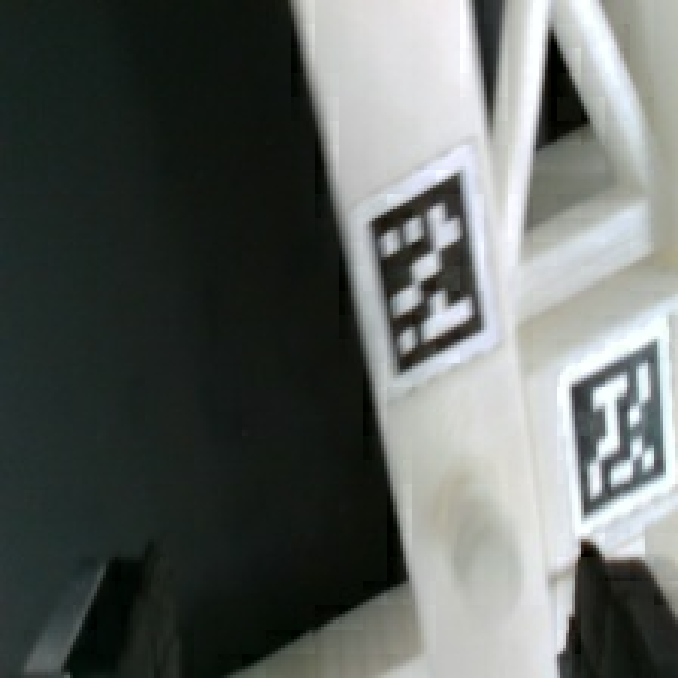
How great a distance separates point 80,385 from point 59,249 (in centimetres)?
3.3

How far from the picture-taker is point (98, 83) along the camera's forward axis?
0.181m

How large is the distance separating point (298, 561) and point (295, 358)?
2.26 inches

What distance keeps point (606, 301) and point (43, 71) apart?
0.628ft

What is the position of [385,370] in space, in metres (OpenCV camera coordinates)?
(0.009, 0.004, 0.100)

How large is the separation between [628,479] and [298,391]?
13.1 cm

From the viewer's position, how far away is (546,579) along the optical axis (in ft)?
0.364

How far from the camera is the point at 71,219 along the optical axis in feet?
0.621

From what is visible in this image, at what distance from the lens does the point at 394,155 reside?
0.092m

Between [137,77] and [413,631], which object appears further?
[413,631]

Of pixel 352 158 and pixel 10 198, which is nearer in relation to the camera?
pixel 352 158

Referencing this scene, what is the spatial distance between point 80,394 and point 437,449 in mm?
165

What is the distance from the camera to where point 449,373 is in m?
0.100

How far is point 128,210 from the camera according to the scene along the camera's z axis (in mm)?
190

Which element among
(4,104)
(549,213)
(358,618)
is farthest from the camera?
(358,618)

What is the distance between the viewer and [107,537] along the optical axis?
216mm

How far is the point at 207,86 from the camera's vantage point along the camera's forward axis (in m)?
0.183

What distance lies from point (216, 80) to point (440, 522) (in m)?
0.130

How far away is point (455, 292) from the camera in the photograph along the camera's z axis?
9.7 cm

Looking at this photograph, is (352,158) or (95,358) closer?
(352,158)

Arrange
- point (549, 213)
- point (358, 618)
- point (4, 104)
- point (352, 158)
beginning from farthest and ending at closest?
point (358, 618), point (4, 104), point (549, 213), point (352, 158)

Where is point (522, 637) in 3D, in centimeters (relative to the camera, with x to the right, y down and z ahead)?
(4.2, 4.0, 11.3)

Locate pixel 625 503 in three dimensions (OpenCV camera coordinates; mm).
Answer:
(64, 22, 109)
